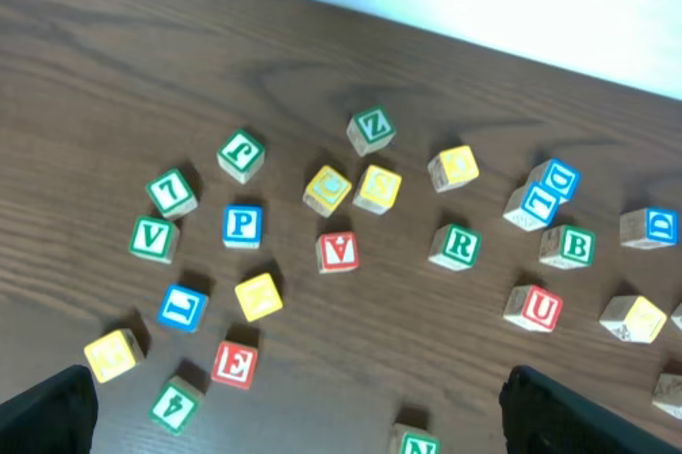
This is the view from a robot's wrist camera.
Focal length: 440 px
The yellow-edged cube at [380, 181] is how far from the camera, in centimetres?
37.6 centimetres
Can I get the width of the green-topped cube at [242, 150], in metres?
0.034 metres
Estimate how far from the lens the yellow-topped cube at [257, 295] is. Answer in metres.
0.351 metres
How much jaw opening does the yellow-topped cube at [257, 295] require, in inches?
1.2 inches
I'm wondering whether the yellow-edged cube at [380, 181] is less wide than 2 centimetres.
no
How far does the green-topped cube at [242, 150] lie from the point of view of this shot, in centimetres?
37.1 centimetres
